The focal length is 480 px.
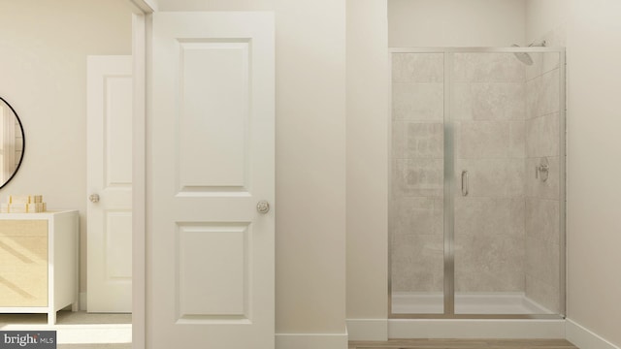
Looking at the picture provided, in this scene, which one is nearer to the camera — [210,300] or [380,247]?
[210,300]

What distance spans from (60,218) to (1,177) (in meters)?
0.85

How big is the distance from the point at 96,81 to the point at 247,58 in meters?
1.77

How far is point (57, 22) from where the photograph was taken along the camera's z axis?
393 cm

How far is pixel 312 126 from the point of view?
2.81 metres

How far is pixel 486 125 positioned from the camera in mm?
3291

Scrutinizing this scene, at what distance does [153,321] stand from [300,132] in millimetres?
1356

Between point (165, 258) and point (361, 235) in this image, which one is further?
point (361, 235)

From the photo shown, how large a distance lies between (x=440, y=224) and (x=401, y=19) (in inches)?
67.4

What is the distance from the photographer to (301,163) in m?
2.82

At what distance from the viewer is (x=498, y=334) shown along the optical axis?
10.5 feet

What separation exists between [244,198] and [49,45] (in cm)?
249

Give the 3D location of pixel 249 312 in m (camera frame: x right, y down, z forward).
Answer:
(-0.34, 0.78, 2.69)

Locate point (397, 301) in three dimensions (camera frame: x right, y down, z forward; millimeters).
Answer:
(594, 872, 3268)

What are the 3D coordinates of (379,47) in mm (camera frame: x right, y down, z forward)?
(462, -850, 3184)

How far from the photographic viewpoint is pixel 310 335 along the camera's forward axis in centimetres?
283

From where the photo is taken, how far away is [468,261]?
329cm

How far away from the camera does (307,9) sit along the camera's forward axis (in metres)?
2.79

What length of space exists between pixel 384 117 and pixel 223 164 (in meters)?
1.16

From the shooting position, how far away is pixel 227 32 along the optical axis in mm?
2641

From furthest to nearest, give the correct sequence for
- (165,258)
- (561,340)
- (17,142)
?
(17,142)
(561,340)
(165,258)

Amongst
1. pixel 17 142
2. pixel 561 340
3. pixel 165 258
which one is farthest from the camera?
pixel 17 142

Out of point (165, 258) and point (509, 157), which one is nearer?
point (165, 258)
